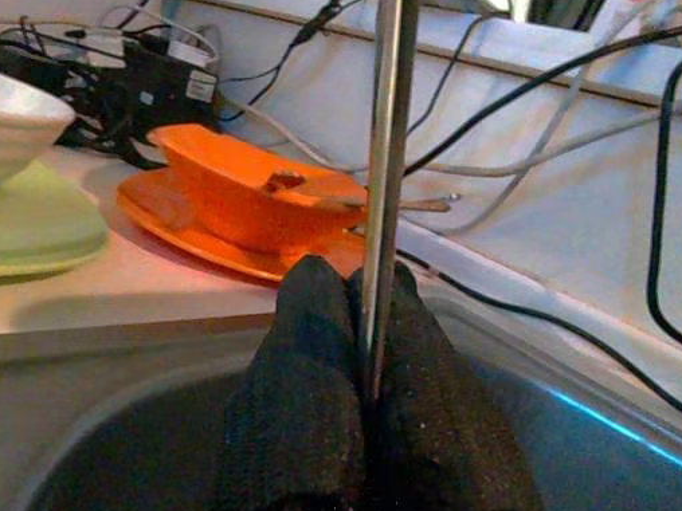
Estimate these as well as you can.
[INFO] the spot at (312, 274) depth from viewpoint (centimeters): 8.3
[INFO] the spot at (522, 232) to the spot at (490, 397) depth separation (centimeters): 40.9
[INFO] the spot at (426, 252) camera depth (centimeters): 52.8
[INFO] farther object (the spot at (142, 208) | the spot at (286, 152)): spot at (286, 152)
